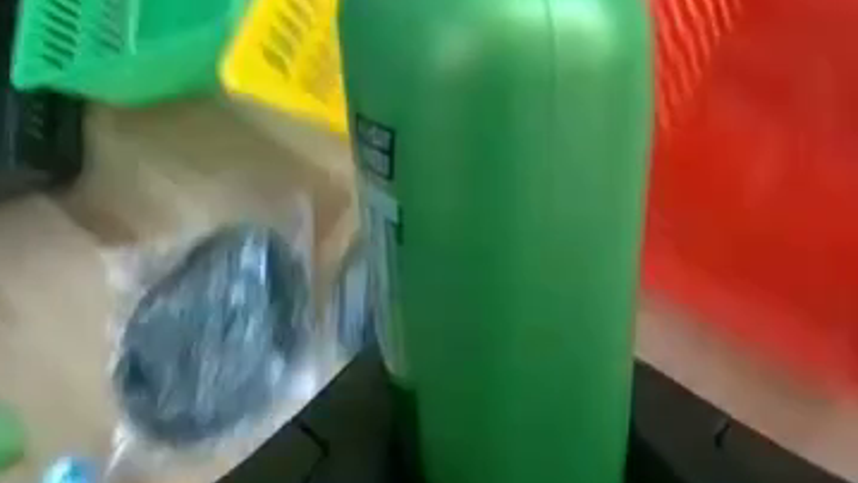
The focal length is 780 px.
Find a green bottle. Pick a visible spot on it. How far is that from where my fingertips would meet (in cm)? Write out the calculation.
Where the fingertips would meet: pixel (496, 352), depth ≈ 10.9 cm
Green bottle: pixel (493, 25), depth ≈ 5.5 cm
Ahead = object depth − fingertip depth = 5.5 − 10.9 = -5.4 cm
Right of the fingertips ≈ -0.5 cm
Down from the fingertips ≈ -3.2 cm
Distance = √(ahead² + right² + down²) = √((-5.4)² + (-0.5)² + (-3.2)²) = 6.3 cm
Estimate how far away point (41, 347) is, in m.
0.35
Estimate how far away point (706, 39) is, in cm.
25.9
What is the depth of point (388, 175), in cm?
6.2
